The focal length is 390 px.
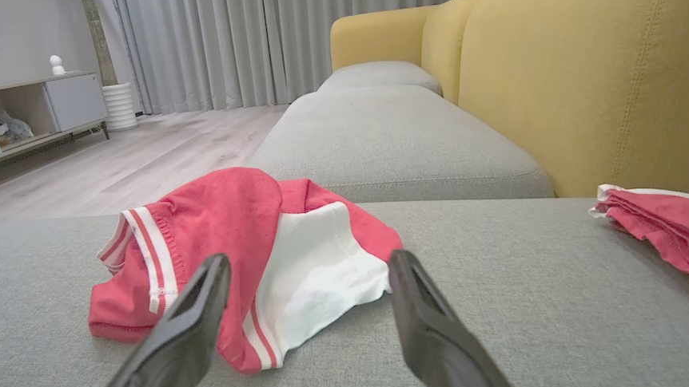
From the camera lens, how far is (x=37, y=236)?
43.4cm

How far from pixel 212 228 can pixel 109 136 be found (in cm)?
332.3

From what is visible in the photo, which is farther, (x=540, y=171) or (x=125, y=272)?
(x=540, y=171)

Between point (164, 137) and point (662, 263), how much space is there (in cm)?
296.4

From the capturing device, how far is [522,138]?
0.896 metres

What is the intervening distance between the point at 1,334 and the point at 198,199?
189mm

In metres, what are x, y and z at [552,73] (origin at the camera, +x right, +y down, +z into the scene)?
(0.367, -0.211, 0.757)

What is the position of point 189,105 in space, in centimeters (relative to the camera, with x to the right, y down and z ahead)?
(-151.7, -85.8, 380.9)

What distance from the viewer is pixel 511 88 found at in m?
0.980

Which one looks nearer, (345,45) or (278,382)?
(278,382)

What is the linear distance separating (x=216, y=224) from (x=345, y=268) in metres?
0.100

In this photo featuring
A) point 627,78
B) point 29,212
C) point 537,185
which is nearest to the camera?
point 627,78

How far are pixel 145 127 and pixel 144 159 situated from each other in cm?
114.0

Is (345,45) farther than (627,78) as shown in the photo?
Yes

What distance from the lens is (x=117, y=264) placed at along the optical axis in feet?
0.952

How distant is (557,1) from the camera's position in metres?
0.768

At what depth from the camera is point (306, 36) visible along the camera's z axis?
3.582m

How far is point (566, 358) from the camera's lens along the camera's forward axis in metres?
0.231

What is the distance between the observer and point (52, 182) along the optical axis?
6.400 feet

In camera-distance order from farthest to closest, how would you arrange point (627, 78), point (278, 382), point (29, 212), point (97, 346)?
point (29, 212) → point (627, 78) → point (97, 346) → point (278, 382)

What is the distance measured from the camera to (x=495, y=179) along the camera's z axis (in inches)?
26.73

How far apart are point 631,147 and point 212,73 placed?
368.4 cm

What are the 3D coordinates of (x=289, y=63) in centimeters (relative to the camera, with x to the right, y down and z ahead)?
(-50.3, -117.1, 365.9)
